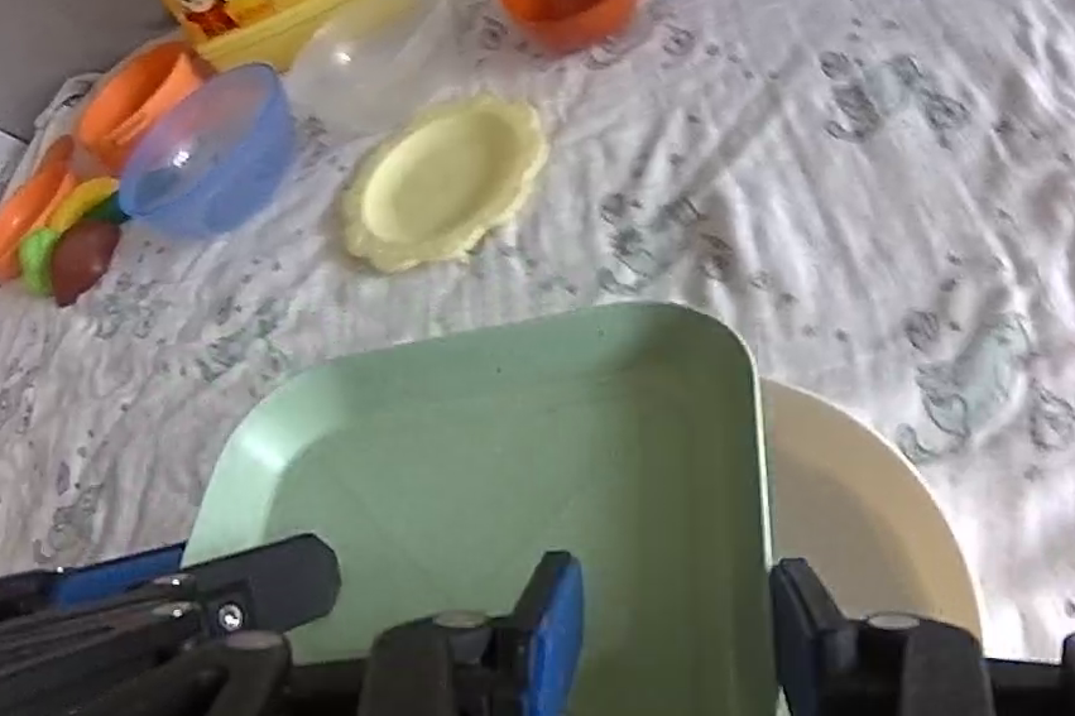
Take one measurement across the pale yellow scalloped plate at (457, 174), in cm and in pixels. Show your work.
Real span ≈ 9.9 cm
Edge pixels: (351, 254), (537, 113)
Span in pixels = √((537 − 351)² + (254 − 113)²) = 233 px
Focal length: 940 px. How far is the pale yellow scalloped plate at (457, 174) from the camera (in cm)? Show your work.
Distance = focal length × real span ÷ span in pixels = 940 × 9.9 ÷ 233 = 39.9 cm
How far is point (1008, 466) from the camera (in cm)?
24.1
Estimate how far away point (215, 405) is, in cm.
36.3
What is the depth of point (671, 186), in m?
0.35
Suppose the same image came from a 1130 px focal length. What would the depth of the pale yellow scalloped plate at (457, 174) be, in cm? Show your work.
Distance = focal length × real span ÷ span in pixels = 1130 × 9.9 ÷ 233 = 48.0 cm
